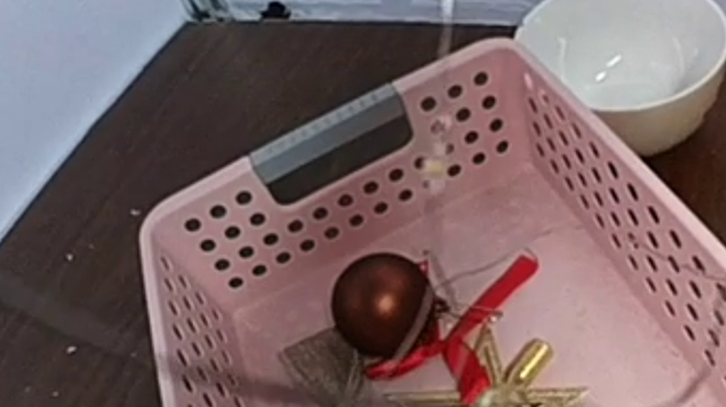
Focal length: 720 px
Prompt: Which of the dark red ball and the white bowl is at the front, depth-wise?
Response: The dark red ball.

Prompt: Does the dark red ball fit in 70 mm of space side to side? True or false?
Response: True.

